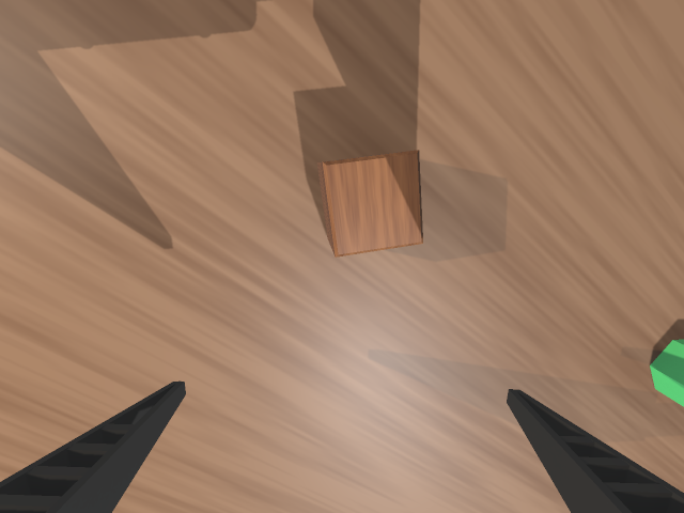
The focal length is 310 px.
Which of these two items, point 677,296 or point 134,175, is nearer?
point 134,175

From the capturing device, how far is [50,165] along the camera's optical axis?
4.35 inches

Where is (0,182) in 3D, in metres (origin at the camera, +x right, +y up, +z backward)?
(-0.119, 0.026, -0.110)

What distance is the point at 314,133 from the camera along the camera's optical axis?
0.391 feet

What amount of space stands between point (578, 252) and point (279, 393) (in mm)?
158

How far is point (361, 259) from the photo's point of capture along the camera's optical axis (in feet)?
0.45

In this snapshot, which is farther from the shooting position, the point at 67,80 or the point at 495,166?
the point at 495,166

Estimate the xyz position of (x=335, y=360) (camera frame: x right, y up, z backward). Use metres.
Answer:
(-0.003, -0.049, -0.148)

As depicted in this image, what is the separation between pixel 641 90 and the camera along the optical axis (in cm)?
13.2

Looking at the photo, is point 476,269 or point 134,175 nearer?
point 134,175

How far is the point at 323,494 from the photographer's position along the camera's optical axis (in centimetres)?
17.1

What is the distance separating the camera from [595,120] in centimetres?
13.3

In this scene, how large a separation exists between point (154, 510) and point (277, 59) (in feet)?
0.71

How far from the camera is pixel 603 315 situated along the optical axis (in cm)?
16.3

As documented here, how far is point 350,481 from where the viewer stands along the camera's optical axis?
0.561 ft

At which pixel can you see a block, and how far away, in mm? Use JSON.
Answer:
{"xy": [372, 202], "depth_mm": 99}

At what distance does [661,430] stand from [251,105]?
29.2 cm
